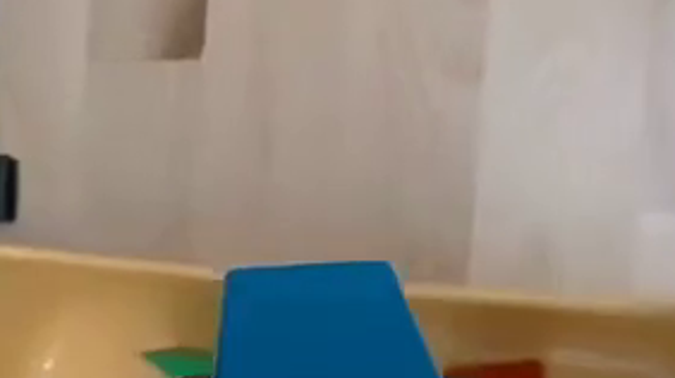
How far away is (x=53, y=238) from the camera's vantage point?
0.281m

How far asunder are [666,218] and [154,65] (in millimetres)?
174

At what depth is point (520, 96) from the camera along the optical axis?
0.247 m

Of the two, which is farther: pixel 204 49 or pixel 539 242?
pixel 204 49

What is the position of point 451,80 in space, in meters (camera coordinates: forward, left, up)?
(0.253, -0.035, 0.033)

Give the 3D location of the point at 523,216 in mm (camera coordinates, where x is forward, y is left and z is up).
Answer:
(243, -56, -9)

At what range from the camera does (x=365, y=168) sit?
0.256 metres

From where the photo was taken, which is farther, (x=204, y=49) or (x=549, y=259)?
(x=204, y=49)

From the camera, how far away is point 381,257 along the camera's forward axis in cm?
25.2

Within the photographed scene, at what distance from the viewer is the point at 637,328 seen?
0.735ft

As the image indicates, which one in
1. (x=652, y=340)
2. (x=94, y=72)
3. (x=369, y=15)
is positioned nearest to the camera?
(x=652, y=340)

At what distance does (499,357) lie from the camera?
238 millimetres

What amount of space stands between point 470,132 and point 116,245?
0.129 meters

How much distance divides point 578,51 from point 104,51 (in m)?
0.161

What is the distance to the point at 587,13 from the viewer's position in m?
0.245

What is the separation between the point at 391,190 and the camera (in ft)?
0.831

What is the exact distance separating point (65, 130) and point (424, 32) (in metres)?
0.134

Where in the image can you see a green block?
[180, 360]
